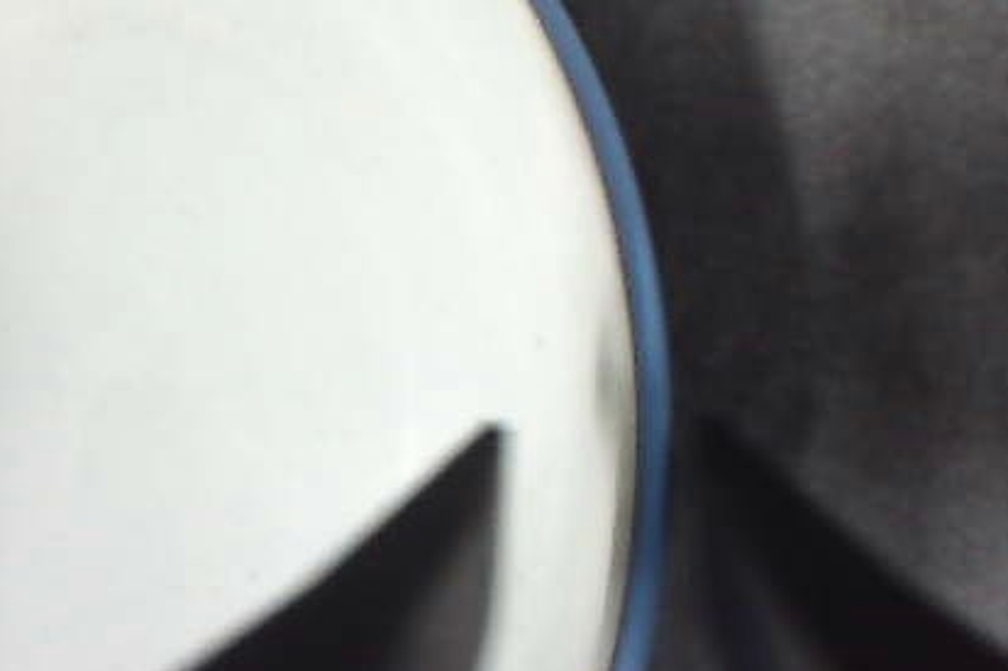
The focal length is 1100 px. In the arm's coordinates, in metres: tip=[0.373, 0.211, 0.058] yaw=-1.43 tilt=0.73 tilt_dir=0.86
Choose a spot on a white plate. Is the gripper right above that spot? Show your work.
White plate: at (203, 196)
Spot straight below the gripper: (607, 455)
Error right in the image ≈ -0.075 m
Error up in the image ≈ 0.035 m
Image right, in the arm's axes = (cos(yaw), sin(yaw)) = (cos(-1.43), sin(-1.43)) = (0.140, -0.990)
Image up, in the arm's axes = (-sin(yaw), cos(yaw)) = (0.990, 0.140)
Move = error right * image right + error up * image up = -0.075 * (0.140, -0.990) + 0.035 * (0.990, 0.140) = (0.024, 0.079) m
Target = tip + move = (0.373, 0.211) + (0.024, 0.079) = (0.397, 0.290) m
Distance to move = sqrt(0.024^2 + 0.079^2) = 0.083 m
Lined up (within 0.02 m)? 0.083 >= 0.02, so no
